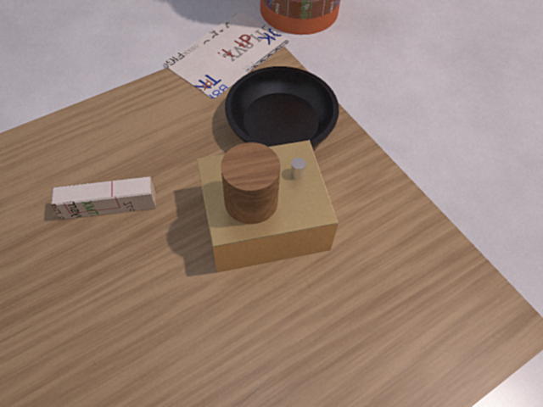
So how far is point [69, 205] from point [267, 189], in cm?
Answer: 12
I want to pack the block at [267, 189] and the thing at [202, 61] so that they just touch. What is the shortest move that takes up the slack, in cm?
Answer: 8
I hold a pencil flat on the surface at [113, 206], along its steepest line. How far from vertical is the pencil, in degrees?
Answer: 0
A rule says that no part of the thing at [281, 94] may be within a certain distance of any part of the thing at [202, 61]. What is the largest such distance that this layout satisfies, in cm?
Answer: 2
